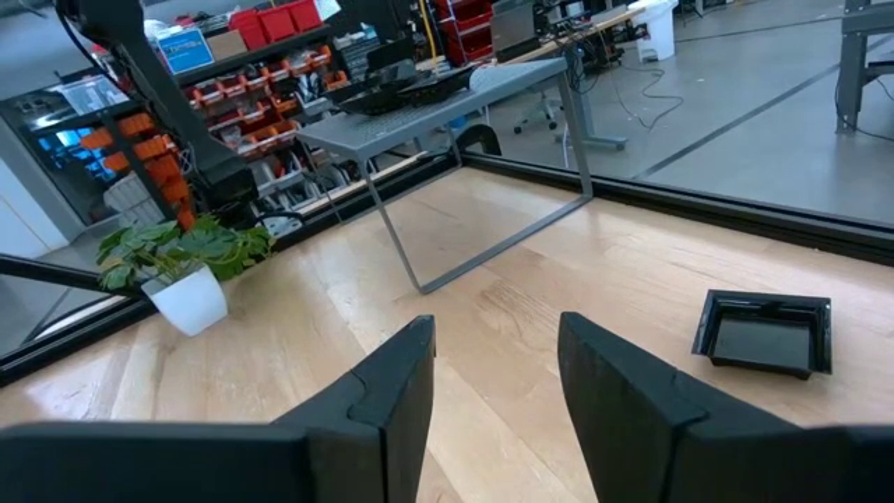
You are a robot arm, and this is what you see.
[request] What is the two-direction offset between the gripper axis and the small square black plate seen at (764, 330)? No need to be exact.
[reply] Right by 7in and down by 3in.
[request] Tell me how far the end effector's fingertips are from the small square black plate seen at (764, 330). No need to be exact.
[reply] 9in.
